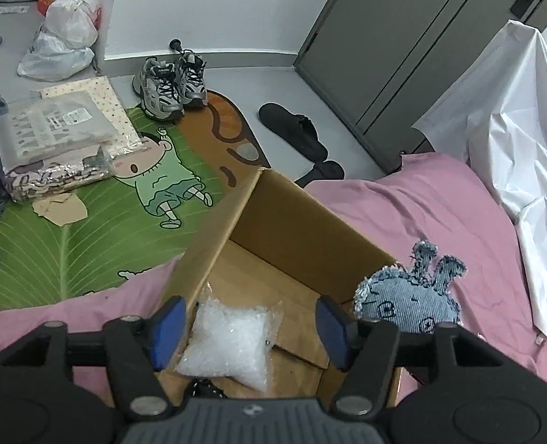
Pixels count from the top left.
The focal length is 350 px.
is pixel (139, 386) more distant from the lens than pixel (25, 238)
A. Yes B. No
B
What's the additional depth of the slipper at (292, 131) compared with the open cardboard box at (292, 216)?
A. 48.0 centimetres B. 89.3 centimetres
B
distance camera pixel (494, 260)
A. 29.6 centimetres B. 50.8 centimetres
B
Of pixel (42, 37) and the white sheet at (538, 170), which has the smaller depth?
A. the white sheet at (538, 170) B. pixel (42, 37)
A
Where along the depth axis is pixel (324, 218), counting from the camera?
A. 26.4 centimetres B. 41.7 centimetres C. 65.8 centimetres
A
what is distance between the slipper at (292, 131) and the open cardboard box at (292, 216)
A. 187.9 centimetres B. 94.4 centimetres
B
